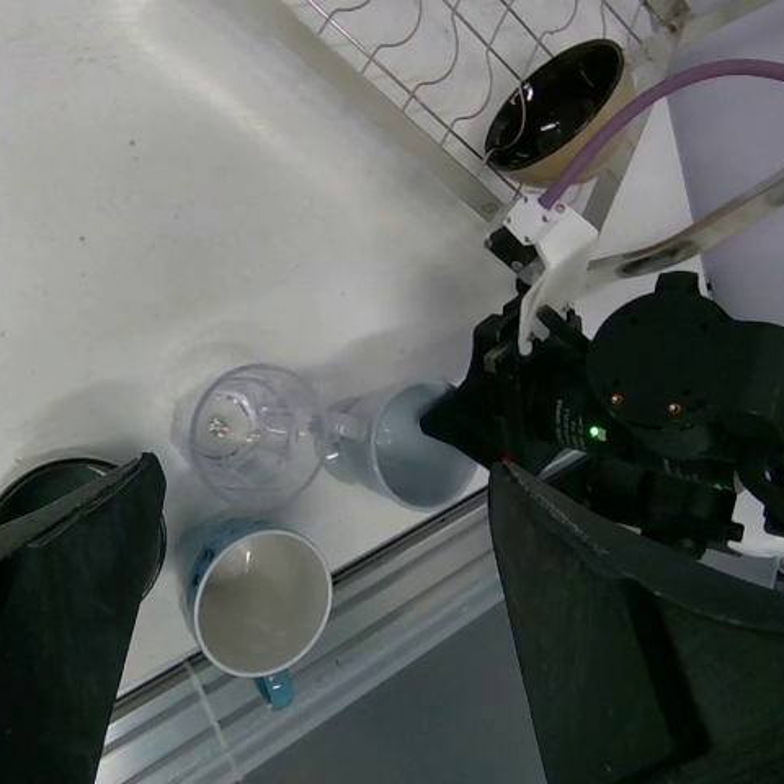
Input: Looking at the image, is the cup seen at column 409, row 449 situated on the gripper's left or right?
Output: right
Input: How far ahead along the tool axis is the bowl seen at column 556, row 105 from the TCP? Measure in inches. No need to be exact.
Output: ~16 in
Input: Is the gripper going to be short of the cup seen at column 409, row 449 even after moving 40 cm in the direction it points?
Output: no
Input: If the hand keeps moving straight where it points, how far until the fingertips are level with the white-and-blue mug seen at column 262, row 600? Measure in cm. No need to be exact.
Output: ~7 cm
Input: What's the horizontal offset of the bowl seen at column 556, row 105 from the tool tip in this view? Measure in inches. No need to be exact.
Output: right by 6 in
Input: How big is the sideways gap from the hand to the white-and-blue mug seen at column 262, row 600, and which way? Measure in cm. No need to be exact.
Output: left by 5 cm
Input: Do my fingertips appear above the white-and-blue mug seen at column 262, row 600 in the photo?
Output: yes
